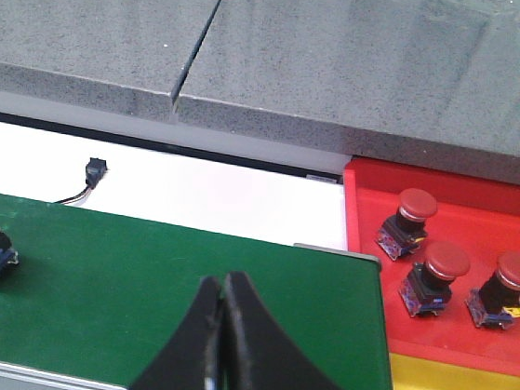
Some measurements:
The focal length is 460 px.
In this wrist-cam shot, is the yellow tray near (427, 386) on the left or the right side of the fingers?
Hmm, right.
How far should the end effector advance along its axis to be level with the yellow tray near (427, 386)? In cm, please.
Estimated 21.4 cm.
on the wrist cam picture how far up or down is the yellow tray near (427, 386) from where the fingers aim
In cm, please.
About 22.9 cm down.
